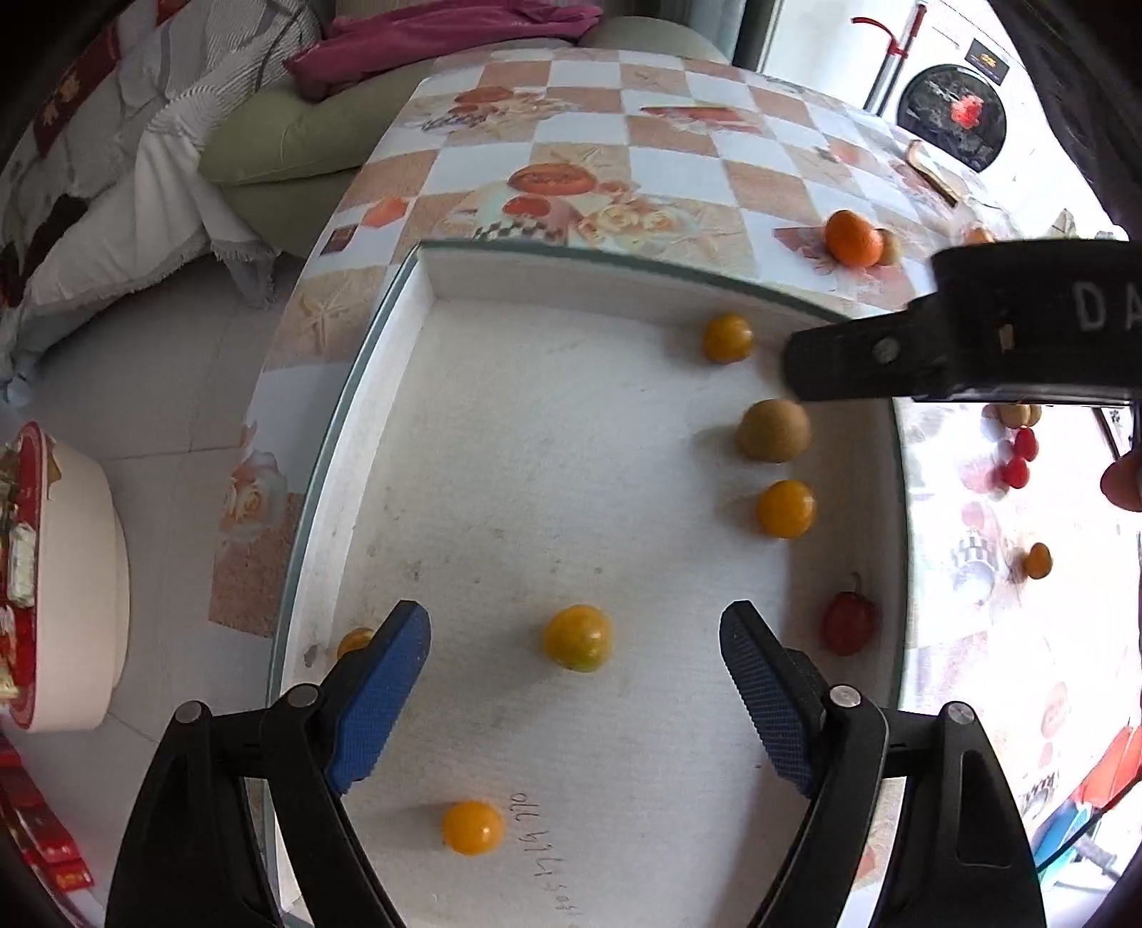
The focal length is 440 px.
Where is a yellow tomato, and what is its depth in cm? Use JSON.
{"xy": [579, 637], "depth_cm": 12.5}
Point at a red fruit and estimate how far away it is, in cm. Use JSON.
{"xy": [848, 623], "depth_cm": 13.2}
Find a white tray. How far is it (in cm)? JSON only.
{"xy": [372, 400], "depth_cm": 15.4}
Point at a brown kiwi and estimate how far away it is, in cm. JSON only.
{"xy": [773, 429], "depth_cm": 15.1}
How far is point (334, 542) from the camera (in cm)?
14.2
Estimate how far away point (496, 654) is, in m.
0.141
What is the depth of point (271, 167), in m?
0.476
